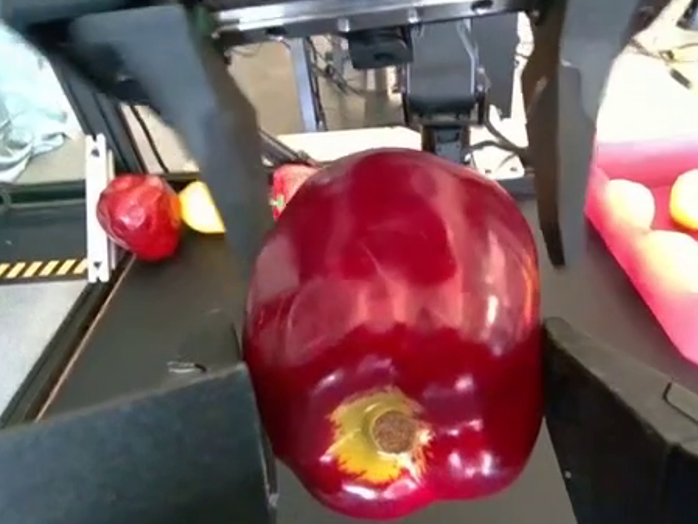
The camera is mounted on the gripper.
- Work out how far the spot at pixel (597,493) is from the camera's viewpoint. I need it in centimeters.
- It's roughly 7.8 cm from the lens.
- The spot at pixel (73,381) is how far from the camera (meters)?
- Approximately 0.434 m.
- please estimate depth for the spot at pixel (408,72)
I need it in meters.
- I'd say 0.494 m.
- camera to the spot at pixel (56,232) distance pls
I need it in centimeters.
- That's 61.1 cm.
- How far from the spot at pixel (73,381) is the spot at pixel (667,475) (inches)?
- I'd say 18.2 in.
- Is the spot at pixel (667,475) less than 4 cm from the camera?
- nope
